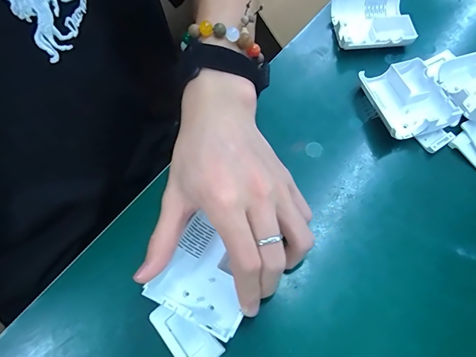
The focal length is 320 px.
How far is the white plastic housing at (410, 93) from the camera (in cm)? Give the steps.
Edges: (358, 74), (461, 115)
Physical size ≈ 10.7 cm
Size in pixels = sqrt((461 - 358)^2 + (115 - 74)^2) = 111 px
Distance = focal length * physical size / size in pixels = 320 * 10.7 / 111 = 30.8 cm
